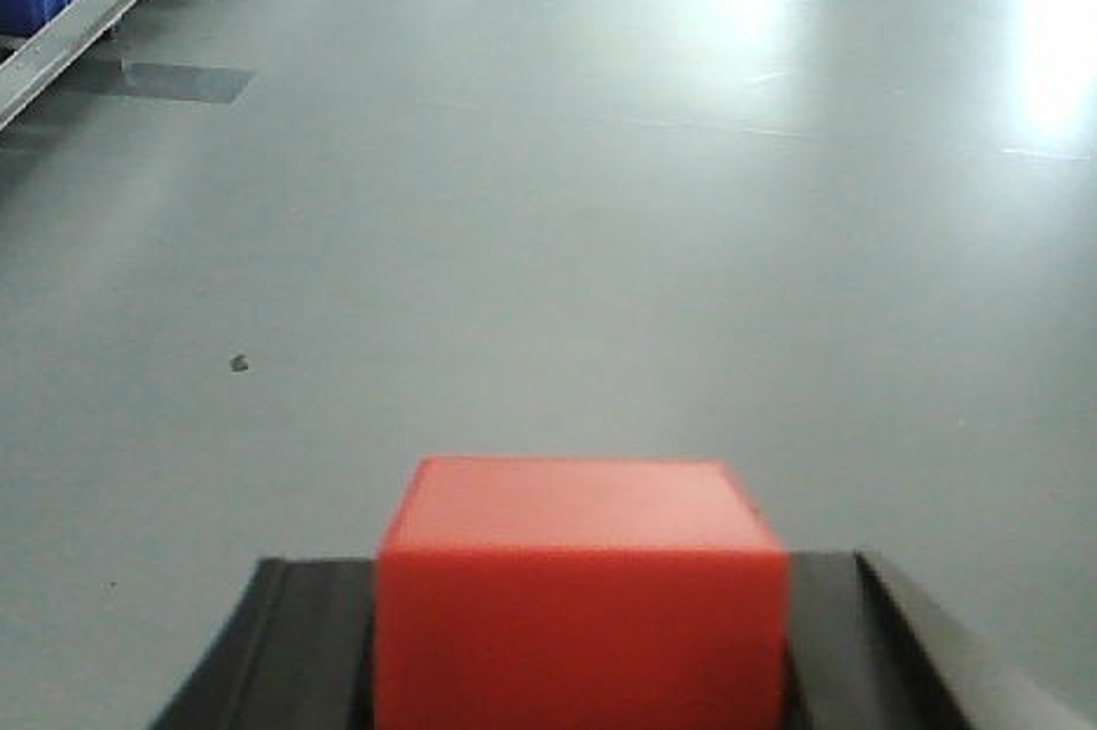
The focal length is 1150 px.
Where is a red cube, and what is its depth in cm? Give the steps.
Position in the image: (578, 639)
Edge pixels: (375, 689), (782, 689)
Size in pixels = 782 − 375 = 407 px
Physical size ≈ 3.4 cm
Distance = focal length × physical size / size in pixels = 1150 × 3.4 / 407 = 9.6 cm
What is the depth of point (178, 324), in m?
1.741
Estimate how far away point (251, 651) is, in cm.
10.0
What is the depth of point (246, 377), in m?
1.647
